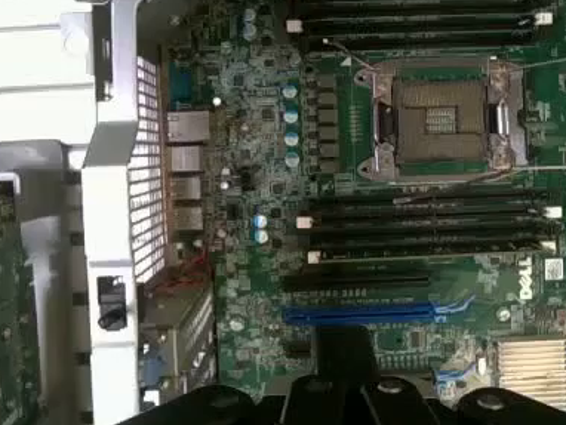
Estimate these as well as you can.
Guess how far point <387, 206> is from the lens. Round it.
35 cm

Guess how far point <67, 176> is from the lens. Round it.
38 cm

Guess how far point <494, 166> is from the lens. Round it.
35 cm

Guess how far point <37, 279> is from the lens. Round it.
38 cm

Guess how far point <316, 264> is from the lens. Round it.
36 cm

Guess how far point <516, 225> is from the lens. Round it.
35 cm

